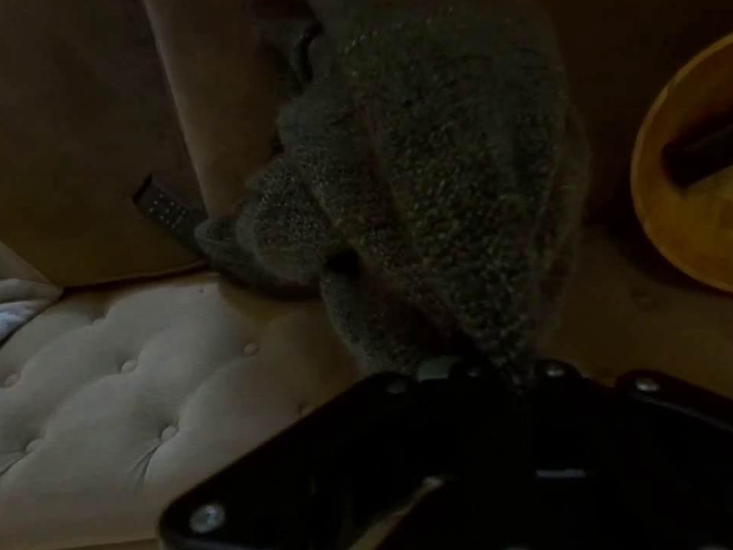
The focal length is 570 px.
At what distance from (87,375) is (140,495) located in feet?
0.679

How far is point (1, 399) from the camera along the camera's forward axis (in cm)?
72.3

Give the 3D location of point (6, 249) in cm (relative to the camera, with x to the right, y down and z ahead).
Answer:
(-50.1, -3.5, 80.5)

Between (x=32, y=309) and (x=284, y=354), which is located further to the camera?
(x=32, y=309)

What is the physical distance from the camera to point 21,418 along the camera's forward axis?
0.696m

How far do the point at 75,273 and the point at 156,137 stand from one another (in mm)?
254

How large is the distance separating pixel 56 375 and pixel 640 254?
0.756 metres

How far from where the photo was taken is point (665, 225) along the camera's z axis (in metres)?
0.652

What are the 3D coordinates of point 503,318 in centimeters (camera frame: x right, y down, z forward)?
(3.4, 1.1, 13.9)

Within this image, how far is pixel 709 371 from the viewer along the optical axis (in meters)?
0.549

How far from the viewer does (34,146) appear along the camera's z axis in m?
0.736

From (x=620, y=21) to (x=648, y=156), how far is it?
5.85 inches

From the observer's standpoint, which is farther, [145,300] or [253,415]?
[145,300]

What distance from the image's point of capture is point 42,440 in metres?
0.669

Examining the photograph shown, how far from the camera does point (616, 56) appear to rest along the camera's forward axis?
612 mm

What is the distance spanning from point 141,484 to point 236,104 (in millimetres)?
442

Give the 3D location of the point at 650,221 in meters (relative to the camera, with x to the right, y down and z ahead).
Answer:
(0.323, -0.061, 0.636)

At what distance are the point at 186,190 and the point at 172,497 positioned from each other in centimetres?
38.0

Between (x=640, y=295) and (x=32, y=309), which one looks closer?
(x=640, y=295)

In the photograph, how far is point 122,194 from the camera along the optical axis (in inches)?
30.02

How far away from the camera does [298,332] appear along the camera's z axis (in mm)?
706
